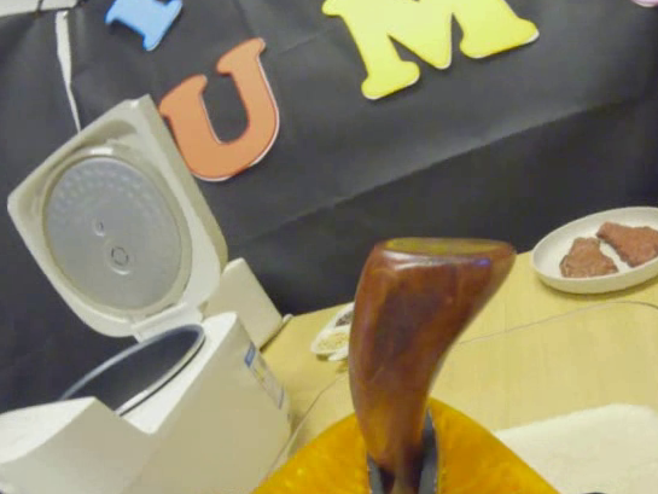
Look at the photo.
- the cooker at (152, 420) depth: 0.200 m
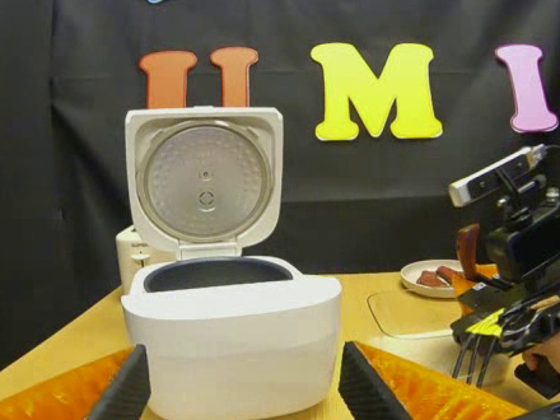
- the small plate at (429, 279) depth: 0.870 m
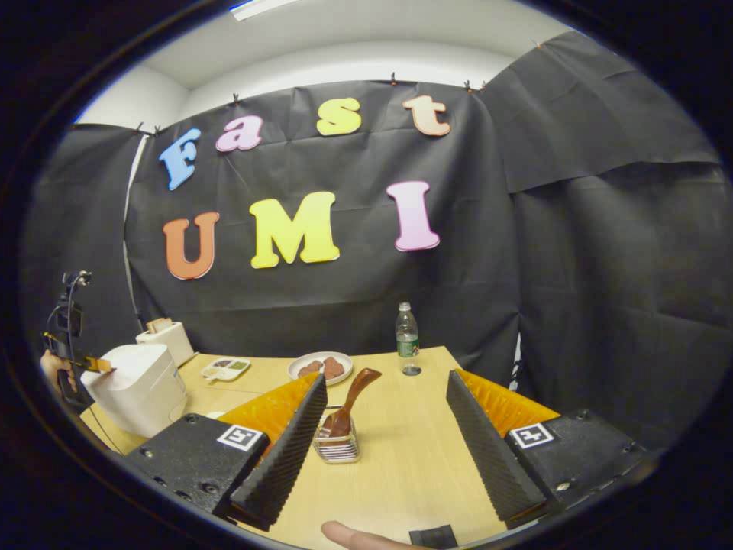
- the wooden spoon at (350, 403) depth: 0.391 m
